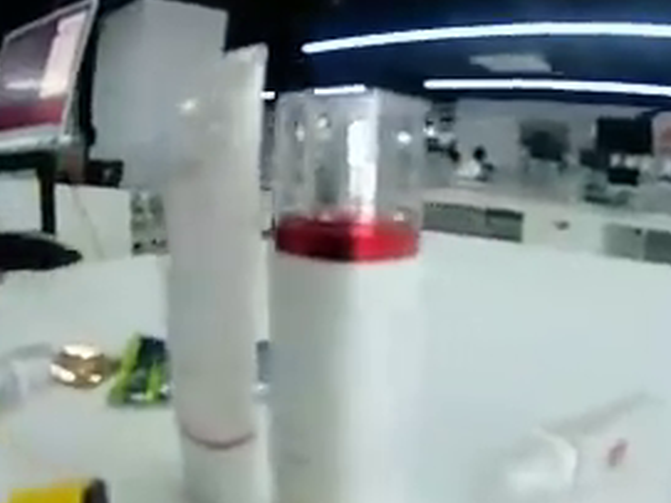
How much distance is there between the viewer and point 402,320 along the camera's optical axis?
0.507ft

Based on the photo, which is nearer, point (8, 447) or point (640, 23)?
point (8, 447)

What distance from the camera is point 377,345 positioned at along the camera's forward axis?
150mm

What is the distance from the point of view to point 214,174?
19.0cm

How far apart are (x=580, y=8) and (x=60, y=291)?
15.247 feet

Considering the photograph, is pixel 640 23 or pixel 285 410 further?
pixel 640 23

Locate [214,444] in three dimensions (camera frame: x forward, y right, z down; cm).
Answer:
(20.9, -5.4, 8.2)

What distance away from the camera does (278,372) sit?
0.162 metres

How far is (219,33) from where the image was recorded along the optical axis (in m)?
4.958

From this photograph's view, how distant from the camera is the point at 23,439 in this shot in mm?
248

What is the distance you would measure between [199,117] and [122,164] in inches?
183.28

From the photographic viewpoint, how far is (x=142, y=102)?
444.1cm

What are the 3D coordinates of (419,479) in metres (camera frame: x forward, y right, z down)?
(0.241, 0.040, 0.115)

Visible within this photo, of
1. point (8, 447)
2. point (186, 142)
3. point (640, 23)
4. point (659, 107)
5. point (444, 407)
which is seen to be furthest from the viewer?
point (659, 107)

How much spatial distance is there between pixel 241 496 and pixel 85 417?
13.3 cm

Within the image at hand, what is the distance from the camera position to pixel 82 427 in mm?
273

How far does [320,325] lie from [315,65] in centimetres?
606.6

